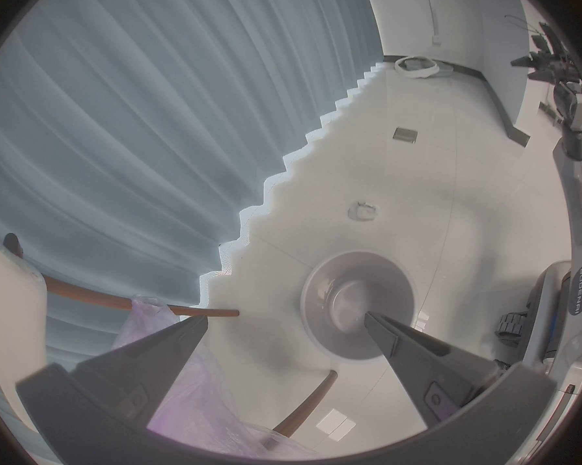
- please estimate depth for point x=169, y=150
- I'd estimate 45.8 centimeters.
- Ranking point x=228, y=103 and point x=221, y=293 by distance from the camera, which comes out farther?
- The farther one is point x=221, y=293.
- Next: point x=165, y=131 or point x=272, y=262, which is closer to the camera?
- Point x=165, y=131 is nearer.
